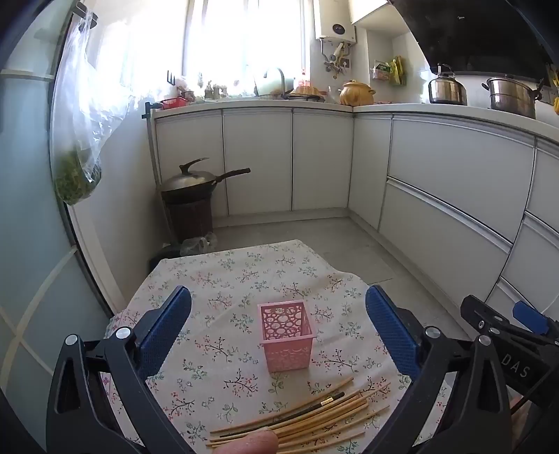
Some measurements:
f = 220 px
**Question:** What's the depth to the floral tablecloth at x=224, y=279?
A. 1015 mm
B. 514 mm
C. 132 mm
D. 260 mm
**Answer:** B

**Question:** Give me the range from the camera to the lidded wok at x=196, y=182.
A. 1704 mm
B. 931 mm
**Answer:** B

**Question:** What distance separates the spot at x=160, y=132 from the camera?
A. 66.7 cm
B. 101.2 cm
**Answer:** B

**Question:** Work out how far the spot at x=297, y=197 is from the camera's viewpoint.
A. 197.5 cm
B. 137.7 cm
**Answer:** B

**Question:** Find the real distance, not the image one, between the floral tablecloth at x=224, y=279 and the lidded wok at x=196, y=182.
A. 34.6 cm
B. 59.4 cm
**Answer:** B

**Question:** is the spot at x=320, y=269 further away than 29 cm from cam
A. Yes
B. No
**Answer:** A

